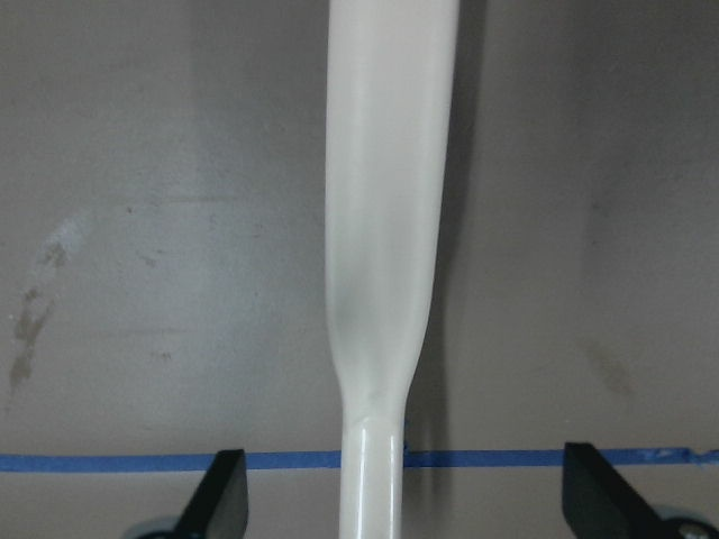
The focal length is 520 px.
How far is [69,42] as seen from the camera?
0.878 ft

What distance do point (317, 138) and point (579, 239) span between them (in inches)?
6.24

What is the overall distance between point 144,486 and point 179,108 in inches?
9.79

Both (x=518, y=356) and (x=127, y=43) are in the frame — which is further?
(x=518, y=356)

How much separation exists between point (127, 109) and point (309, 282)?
135 mm

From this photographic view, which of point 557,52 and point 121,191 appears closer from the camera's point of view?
point 557,52

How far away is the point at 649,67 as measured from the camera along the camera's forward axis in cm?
27.1

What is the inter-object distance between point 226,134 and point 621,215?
224mm

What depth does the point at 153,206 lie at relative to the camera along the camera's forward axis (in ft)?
0.958

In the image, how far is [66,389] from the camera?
0.327 meters

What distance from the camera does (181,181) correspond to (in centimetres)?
28.8

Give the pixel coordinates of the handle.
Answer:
(388, 224)

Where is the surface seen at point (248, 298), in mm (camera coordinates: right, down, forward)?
(-66, 17, 307)

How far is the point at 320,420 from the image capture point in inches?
13.14

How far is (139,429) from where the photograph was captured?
336mm

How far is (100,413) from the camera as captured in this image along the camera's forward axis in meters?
0.332

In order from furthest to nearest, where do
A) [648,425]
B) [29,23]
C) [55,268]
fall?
[648,425] > [55,268] > [29,23]

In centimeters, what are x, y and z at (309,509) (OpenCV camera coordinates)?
(-3.6, 16.5, 35.8)
